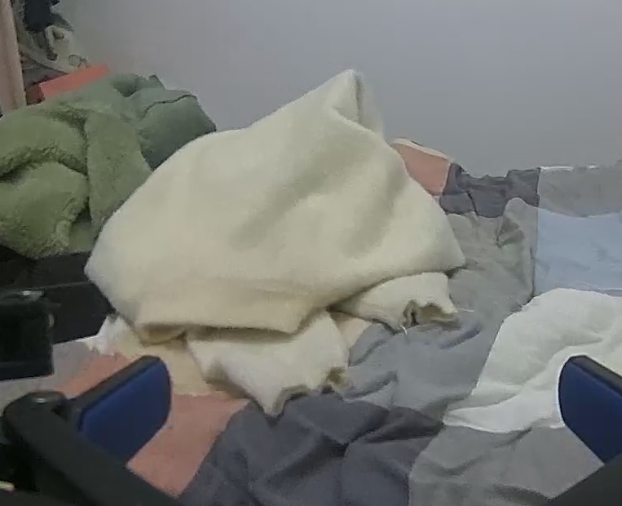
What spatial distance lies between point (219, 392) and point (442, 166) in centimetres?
59.8

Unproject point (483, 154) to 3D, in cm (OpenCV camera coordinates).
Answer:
(53.3, -30.5, 181.0)

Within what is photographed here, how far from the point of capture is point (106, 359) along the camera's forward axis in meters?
0.536

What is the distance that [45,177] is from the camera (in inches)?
28.30

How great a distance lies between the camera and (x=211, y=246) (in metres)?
0.606

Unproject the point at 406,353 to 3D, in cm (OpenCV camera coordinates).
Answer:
(7.3, 7.9, 46.2)

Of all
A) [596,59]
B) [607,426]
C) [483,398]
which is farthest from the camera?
[596,59]

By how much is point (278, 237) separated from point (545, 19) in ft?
4.580

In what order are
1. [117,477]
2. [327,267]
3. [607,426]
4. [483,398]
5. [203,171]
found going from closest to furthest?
1. [117,477]
2. [607,426]
3. [483,398]
4. [327,267]
5. [203,171]

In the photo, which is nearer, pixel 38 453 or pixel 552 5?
pixel 38 453

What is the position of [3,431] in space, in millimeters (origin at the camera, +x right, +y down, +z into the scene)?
(-50, 29, 85)

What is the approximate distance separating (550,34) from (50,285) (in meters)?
1.537

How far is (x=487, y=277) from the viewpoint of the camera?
56.6cm

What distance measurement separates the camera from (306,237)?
1.892 ft

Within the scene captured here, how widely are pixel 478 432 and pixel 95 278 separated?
440 millimetres

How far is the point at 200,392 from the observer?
0.480 metres

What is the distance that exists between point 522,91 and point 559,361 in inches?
57.94

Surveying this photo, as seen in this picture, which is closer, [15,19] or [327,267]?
[327,267]

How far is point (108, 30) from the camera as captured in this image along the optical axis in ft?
7.245

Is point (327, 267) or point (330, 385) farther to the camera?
point (327, 267)

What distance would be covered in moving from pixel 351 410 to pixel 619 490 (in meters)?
0.331

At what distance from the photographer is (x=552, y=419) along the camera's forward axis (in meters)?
0.354

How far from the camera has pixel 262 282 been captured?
545 millimetres
